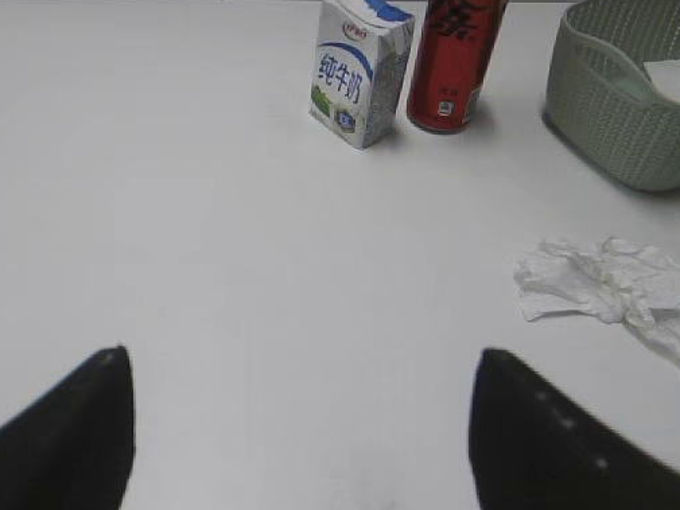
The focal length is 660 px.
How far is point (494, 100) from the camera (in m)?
0.572
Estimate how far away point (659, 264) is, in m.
0.427
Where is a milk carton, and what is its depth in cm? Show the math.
Location: (365, 34)
Endpoints: (315, 59), (403, 73)
Size in the image = sqrt((403 - 315)^2 + (73 - 59)^2) = 89 px
True size ≈ 6.6 cm
Depth = focal length * true size / size in the image = 660 * 6.6 / 89 = 48.9 cm
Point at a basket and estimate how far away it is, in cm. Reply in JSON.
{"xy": [653, 141], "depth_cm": 45.4}
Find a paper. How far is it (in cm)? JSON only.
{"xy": [614, 281], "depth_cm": 42.2}
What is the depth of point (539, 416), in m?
0.093
